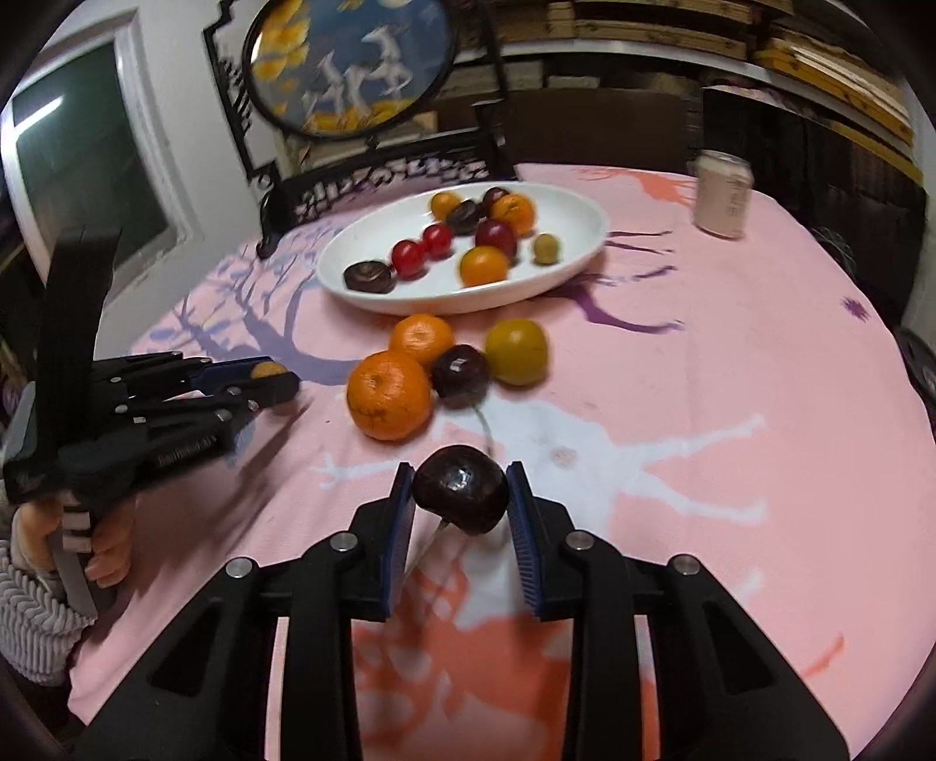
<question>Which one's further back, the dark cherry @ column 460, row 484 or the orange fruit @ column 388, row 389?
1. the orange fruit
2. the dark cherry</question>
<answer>1.</answer>
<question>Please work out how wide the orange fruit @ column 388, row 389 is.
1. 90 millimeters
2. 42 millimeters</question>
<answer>2.</answer>
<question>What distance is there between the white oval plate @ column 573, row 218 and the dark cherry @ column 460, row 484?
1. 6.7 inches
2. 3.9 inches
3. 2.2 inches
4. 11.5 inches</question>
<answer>4.</answer>
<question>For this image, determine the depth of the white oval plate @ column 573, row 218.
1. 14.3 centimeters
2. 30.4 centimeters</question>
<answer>2.</answer>
